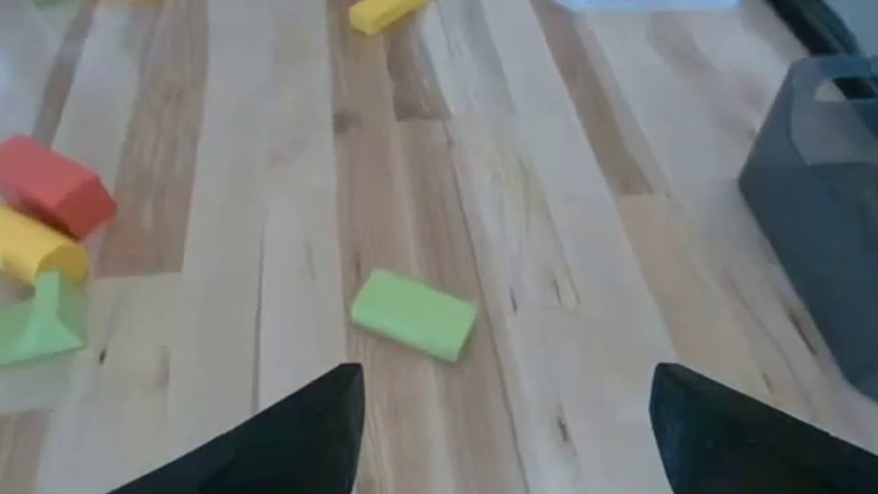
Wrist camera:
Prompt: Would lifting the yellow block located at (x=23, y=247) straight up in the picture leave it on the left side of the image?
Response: yes

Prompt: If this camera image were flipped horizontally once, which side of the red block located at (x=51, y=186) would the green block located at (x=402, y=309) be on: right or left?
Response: left

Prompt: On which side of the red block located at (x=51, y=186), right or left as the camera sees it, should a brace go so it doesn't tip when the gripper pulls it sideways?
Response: right

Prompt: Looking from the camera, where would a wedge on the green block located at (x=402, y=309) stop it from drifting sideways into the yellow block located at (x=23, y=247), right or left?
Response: left

